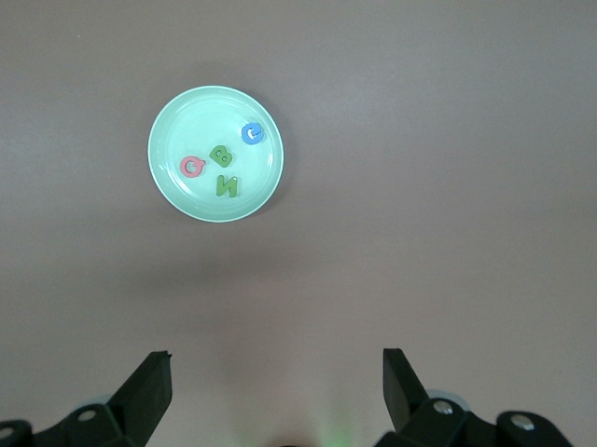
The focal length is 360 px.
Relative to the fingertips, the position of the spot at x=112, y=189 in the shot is higher.
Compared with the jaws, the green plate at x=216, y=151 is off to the left.
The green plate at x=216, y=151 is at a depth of 21.5 in.
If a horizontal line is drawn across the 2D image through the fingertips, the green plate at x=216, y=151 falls above it.
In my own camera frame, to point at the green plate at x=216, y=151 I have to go up.
